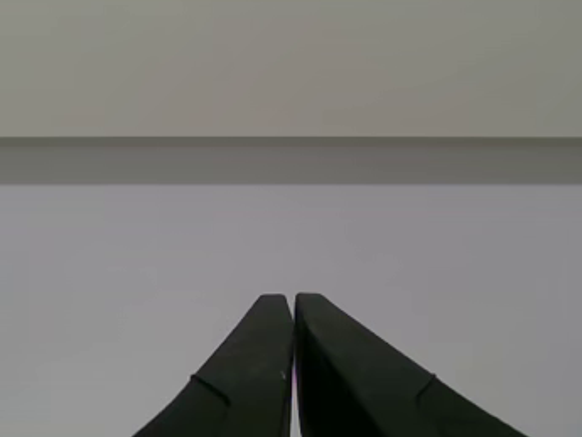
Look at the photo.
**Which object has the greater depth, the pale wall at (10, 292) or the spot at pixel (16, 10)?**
The pale wall at (10, 292).

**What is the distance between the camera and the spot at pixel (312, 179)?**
Approximately 50.8cm.

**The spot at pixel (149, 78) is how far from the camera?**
Approximately 43.2cm.

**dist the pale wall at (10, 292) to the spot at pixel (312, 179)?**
Approximately 25.5cm.

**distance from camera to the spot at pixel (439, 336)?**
Approximately 56.2cm.

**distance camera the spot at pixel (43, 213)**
Approximately 49.2cm.

